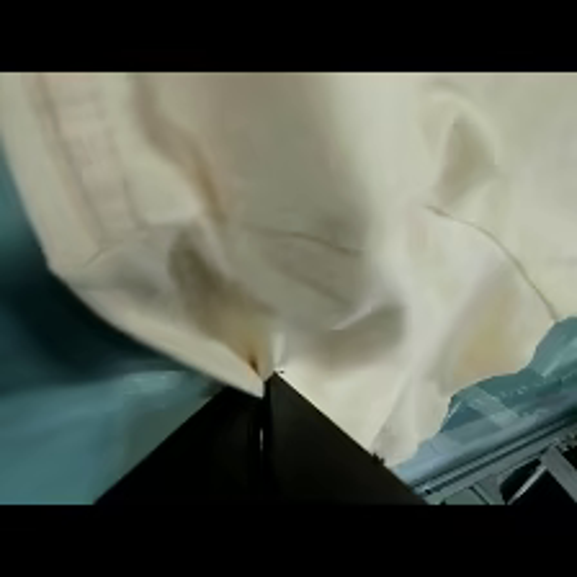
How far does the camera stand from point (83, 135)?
0.102m

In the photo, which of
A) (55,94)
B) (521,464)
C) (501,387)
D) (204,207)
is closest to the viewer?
(55,94)

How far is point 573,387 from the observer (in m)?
0.489

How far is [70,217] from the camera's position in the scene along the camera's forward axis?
0.358 ft

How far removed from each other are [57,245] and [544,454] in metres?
0.522

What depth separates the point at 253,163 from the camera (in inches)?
4.83

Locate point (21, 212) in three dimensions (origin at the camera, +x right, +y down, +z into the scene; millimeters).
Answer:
(-42, -14, 104)

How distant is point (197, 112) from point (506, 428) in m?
0.396

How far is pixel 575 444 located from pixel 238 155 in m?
0.567

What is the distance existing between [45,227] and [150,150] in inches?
0.91

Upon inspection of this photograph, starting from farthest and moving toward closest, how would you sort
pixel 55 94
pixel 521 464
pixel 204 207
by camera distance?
pixel 521 464, pixel 204 207, pixel 55 94

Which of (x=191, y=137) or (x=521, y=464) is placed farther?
(x=521, y=464)

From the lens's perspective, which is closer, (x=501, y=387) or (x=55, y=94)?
(x=55, y=94)

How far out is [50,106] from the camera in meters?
0.097

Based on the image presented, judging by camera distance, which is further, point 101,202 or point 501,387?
point 501,387

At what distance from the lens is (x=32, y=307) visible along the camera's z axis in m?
0.117

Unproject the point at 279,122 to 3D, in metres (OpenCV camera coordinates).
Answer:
(0.002, -0.034, 0.118)

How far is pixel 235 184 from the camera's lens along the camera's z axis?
12.4 centimetres

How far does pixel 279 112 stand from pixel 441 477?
34.2 centimetres

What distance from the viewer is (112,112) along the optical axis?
0.103m

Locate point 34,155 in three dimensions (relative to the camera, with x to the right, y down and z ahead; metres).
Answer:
(-0.038, -0.023, 0.100)

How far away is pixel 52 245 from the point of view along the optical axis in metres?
0.110
